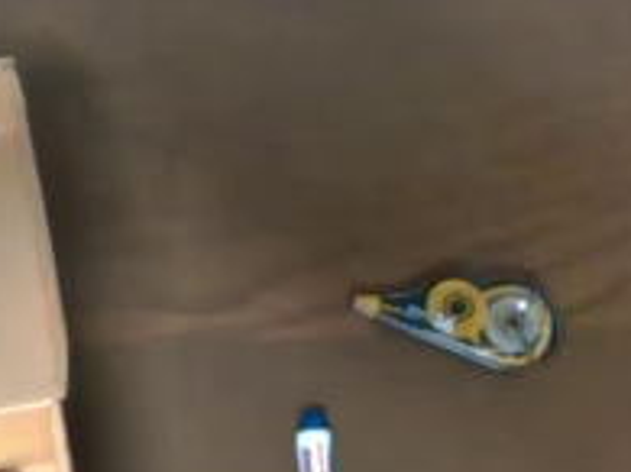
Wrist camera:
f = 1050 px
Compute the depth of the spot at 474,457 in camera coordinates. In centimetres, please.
49.4 cm
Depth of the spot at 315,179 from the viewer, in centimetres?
53.4 cm
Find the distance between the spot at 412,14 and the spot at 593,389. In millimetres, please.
217 mm
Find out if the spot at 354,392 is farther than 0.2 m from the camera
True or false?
True
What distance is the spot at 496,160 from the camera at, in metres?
0.558 m
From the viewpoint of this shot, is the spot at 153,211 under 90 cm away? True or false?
True
